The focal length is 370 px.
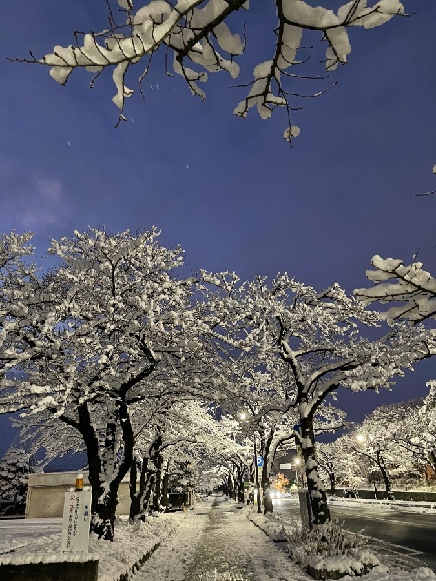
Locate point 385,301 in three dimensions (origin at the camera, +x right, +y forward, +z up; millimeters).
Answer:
(1646, 3676, -105)

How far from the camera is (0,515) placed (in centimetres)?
4000

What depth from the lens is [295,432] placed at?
40.9ft

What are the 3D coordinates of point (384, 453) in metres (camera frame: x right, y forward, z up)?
(20.82, 46.84, -20.46)

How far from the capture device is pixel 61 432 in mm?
19781

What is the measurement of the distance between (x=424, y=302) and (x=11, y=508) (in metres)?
51.9

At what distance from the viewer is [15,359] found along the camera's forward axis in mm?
8789

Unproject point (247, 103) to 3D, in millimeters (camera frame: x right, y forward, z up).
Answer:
(198, 2545, 1274)

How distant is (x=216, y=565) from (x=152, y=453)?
457 inches

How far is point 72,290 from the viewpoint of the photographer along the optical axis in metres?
8.76

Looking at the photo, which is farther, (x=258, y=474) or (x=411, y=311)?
(x=258, y=474)

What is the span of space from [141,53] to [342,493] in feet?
223

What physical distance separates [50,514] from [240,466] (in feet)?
72.8

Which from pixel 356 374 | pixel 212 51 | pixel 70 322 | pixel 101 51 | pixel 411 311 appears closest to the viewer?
pixel 101 51

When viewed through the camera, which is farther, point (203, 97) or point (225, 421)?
point (225, 421)

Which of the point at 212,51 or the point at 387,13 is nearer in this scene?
the point at 387,13

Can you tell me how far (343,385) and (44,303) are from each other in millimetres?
9159

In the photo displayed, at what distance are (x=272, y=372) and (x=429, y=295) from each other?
42.7 ft

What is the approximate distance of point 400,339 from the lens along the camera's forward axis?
39.7ft

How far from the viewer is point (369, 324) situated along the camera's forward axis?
13758 mm

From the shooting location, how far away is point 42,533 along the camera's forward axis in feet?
56.3

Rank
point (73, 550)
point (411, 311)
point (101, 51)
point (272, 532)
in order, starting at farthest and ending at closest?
point (272, 532)
point (73, 550)
point (411, 311)
point (101, 51)

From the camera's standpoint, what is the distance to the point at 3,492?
41969 millimetres
